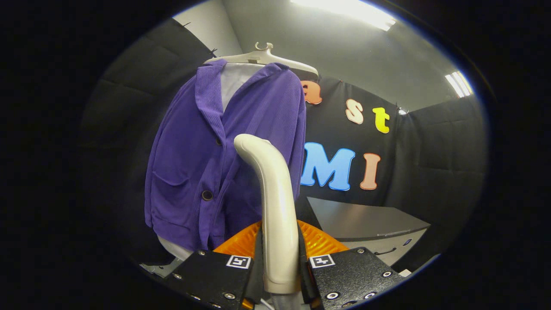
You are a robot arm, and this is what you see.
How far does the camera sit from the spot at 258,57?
30.8 centimeters
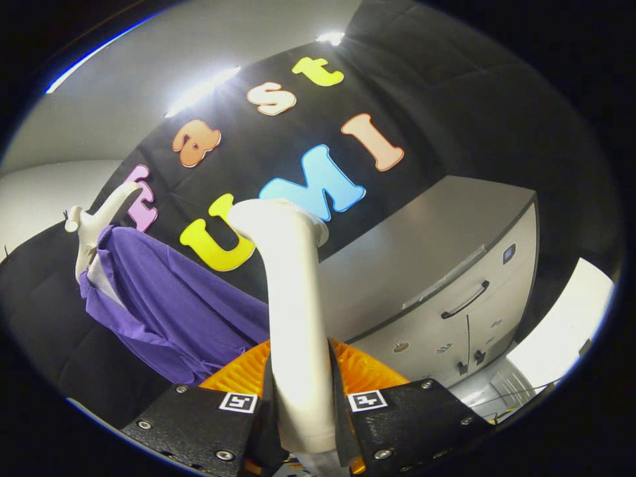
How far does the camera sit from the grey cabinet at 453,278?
27.6 centimeters
